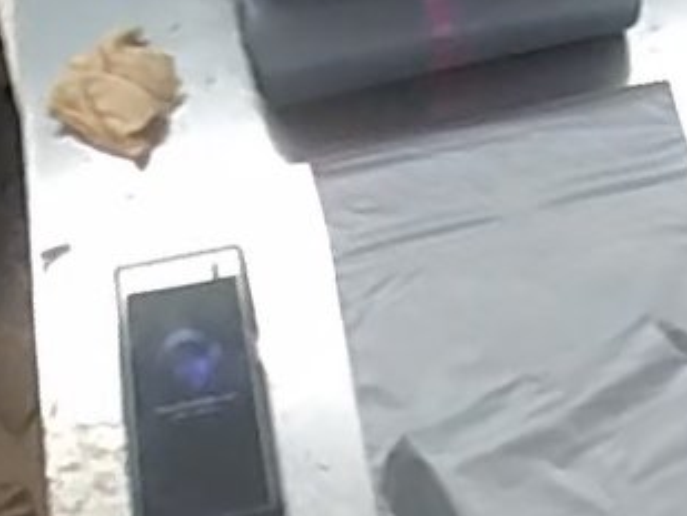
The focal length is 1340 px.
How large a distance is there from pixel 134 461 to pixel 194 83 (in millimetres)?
253

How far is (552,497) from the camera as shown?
59.9cm

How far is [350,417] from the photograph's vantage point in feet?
2.380

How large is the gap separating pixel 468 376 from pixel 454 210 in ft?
0.344

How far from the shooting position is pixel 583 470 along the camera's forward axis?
60.2cm

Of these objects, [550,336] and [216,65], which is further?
[216,65]

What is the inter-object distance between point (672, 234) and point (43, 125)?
392mm

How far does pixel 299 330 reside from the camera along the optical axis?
75.3 centimetres

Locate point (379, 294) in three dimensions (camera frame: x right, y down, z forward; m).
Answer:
(0.020, 0.021, 0.763)

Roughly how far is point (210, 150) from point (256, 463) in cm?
21.2

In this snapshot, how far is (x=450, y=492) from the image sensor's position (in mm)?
610

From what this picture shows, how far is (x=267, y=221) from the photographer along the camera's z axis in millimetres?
796

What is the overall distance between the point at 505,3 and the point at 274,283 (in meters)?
0.220

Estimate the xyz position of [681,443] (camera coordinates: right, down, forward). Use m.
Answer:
(0.152, 0.084, 0.599)

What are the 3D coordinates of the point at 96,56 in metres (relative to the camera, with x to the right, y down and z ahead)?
(-0.155, -0.127, 0.855)

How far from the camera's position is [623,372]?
0.619 meters

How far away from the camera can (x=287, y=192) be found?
806 millimetres

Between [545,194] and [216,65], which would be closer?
[545,194]

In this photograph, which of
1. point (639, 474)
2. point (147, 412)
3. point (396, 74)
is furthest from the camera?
point (396, 74)

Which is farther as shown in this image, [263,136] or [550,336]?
[263,136]

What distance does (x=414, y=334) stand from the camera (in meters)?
0.749

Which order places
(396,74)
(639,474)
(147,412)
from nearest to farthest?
1. (639,474)
2. (147,412)
3. (396,74)

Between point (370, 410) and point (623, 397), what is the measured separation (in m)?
0.161
